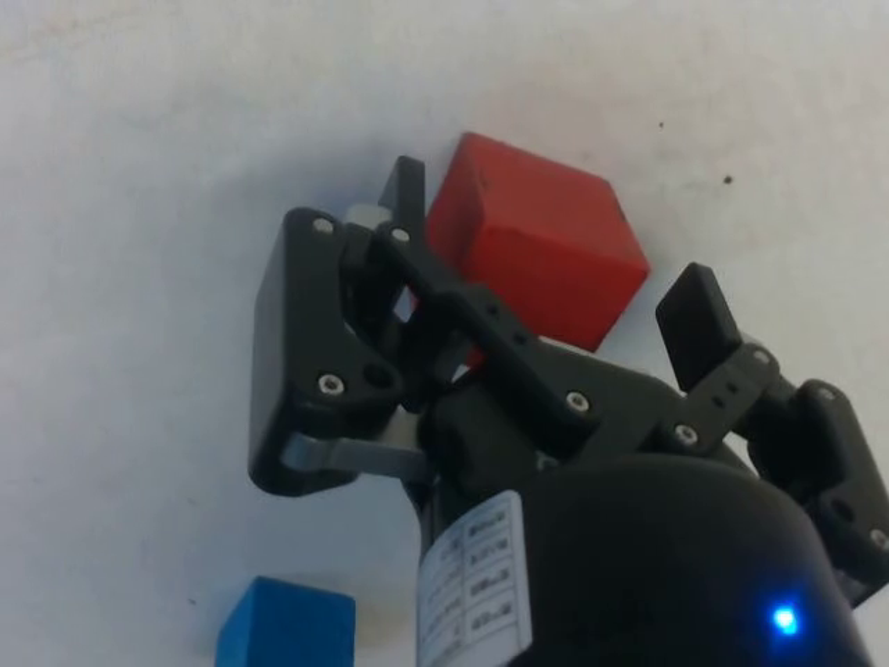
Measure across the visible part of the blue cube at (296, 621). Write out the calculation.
Actual size ≈ 6.0 cm
Opposite edges: (225, 621), (354, 621)
Size in the image = 354 − 225 = 129 px
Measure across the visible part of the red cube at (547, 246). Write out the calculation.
Actual size ≈ 6.6 cm
Opposite edges: (435, 201), (641, 285)
Size in the image = √((641 − 435)² + (285 − 201)²) = 222 px
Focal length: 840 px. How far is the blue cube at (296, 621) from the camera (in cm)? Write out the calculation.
Distance = focal length × actual size / size in the image = 840 × 6.0 / 129 = 39.1 cm
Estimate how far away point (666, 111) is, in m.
0.252
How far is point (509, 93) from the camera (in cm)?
24.4
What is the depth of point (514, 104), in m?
0.246
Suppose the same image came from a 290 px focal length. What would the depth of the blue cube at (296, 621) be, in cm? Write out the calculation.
Distance = focal length × actual size / size in the image = 290 × 6.0 / 129 = 13.5 cm
